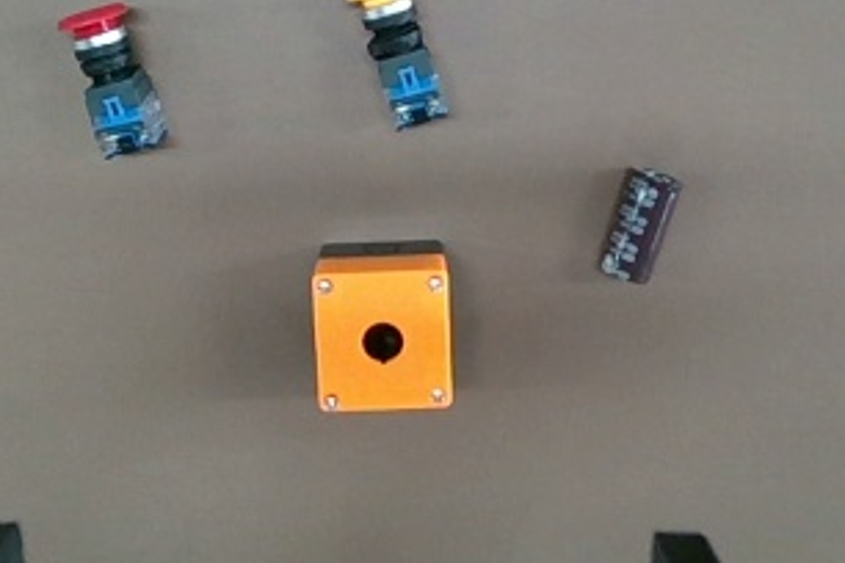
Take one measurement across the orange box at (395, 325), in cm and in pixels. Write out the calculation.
Actual size ≈ 7.1 cm
Edges: (316, 329), (448, 323)
Size in pixels = √((448 − 316)² + (329 − 323)²) = 132 px
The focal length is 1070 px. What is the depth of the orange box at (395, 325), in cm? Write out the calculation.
Depth = focal length × actual size ÷ size in pixels = 1070 × 7.1 ÷ 132 = 57.6 cm
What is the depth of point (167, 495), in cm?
65.4
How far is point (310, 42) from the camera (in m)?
0.60
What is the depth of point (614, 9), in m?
0.60
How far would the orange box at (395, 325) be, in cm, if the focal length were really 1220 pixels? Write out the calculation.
Depth = focal length × actual size ÷ size in pixels = 1220 × 7.1 ÷ 132 = 65.6 cm
